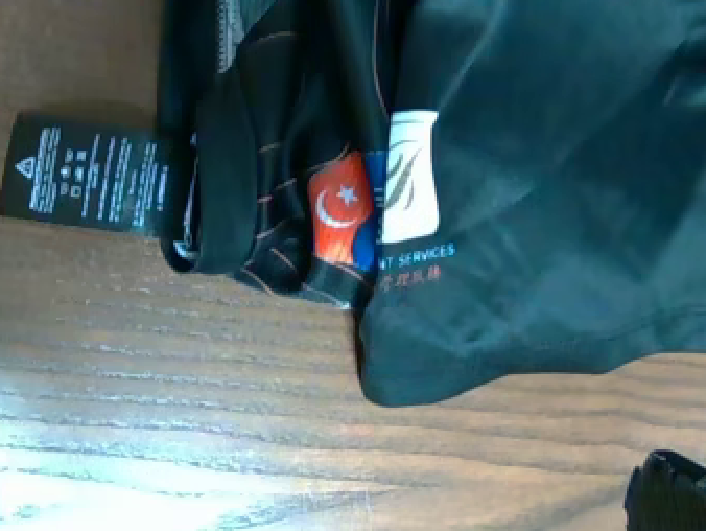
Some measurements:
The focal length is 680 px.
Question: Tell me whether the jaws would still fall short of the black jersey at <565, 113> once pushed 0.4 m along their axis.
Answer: No.

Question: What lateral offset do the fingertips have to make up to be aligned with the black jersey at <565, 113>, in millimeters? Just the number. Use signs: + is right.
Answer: +85

